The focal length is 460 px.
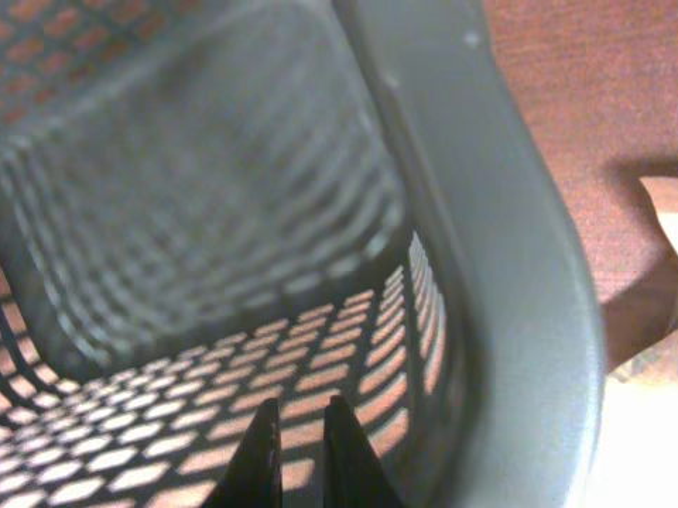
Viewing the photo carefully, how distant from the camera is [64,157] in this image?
1.280 ft

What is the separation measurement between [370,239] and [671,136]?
20.2cm

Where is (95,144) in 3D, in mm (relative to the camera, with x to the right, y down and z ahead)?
(-210, -94, 381)

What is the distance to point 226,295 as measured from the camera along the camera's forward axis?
0.379 m

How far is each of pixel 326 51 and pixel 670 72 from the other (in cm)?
22.0

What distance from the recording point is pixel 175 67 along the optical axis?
356mm

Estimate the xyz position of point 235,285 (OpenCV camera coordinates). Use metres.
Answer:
(-0.086, 0.026, 0.376)

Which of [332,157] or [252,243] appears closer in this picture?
[332,157]

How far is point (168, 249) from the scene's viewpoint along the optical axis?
0.386 meters

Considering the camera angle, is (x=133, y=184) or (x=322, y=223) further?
(x=133, y=184)

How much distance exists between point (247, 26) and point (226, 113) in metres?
0.065

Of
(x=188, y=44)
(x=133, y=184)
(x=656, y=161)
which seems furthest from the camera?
(x=133, y=184)

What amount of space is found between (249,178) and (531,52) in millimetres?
218

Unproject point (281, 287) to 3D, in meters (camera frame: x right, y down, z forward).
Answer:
(-0.045, 0.026, 0.359)

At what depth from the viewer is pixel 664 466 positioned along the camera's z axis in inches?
12.13

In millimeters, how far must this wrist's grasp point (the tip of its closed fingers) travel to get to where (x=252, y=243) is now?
280

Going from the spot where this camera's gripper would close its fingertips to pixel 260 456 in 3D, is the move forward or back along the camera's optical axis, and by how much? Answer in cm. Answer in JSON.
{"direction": "back", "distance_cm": 2.6}

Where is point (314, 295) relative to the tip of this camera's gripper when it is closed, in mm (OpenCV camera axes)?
(-13, -3, 258)

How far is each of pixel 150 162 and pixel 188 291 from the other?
113 mm

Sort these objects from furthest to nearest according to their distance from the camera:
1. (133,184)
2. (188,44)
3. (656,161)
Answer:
(133,184) > (188,44) > (656,161)

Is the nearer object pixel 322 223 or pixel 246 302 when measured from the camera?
pixel 322 223

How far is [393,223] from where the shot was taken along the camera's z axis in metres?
0.331

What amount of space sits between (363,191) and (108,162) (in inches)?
8.86

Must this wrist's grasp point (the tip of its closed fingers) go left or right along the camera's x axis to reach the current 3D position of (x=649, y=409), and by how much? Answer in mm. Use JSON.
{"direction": "right", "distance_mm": 199}

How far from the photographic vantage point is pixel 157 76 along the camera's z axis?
1.182 feet

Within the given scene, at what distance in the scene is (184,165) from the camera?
368 millimetres

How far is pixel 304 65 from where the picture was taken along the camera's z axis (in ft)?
1.074
